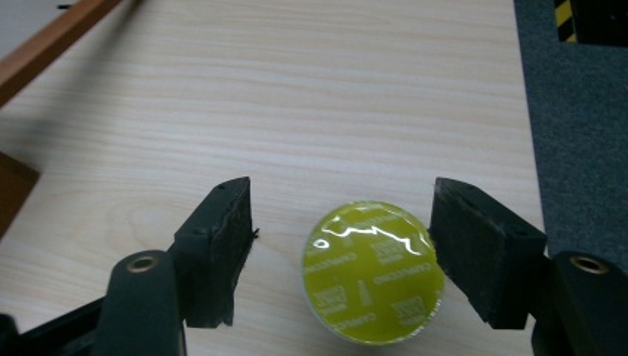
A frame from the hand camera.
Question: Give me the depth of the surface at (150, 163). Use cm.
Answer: 19.1 cm from the camera.

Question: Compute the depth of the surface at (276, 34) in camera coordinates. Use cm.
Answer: Maybe 23.3 cm.

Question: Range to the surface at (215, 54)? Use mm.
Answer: Estimated at 229 mm.

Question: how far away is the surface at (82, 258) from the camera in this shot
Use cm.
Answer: That's 16.8 cm.

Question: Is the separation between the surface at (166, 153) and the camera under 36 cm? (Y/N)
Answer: Y

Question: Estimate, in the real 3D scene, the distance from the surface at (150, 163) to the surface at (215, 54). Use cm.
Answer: Estimated: 9.2 cm.

